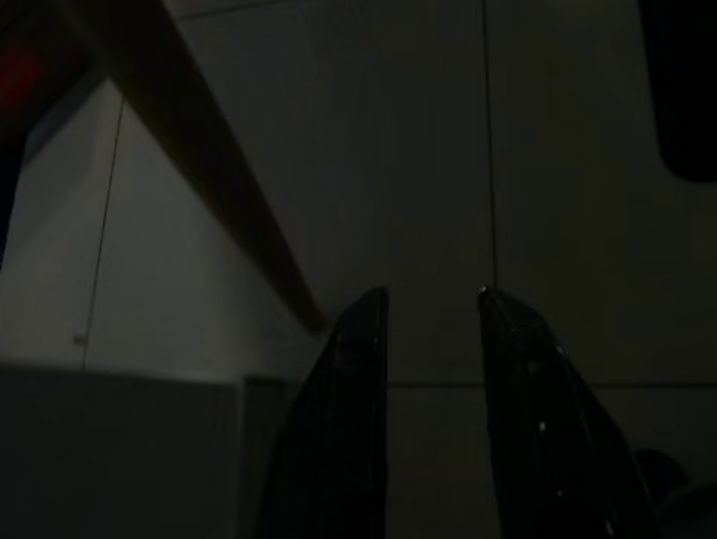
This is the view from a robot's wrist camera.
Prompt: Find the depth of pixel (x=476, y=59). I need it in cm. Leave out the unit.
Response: 78.5

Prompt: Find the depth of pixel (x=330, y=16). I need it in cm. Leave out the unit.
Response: 87.0

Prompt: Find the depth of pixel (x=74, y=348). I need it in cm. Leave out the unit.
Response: 89.1

